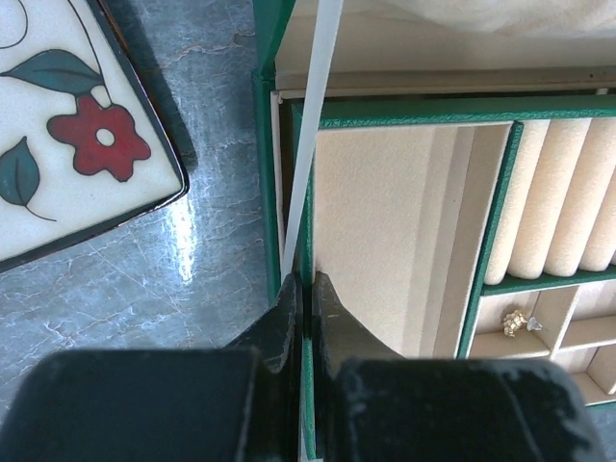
> need distance the spot at pixel (225,222) to the spot at pixel (523,191)
I need it in inches.
About 6.0 in
> need distance the spot at pixel (66,190) to the spot at pixel (329,198)
I need it in inches.
About 5.2 in
> need distance the spot at pixel (520,29) to the spot at pixel (594,267)
I need it in inches.
About 4.3 in
> Compared with the spot at pixel (594,267), is the spot at pixel (523,191) closer to the camera? Reply YES or NO.
YES
> I'd like to know which is nearer the camera: the spot at pixel (389,235) or the spot at pixel (66,190).
The spot at pixel (389,235)
> How far is the spot at pixel (329,198) from me, looking through this camera? I need it in inches.
About 5.3 in
> Depth to the spot at pixel (225,222), please. I need it in inches.
About 8.6 in
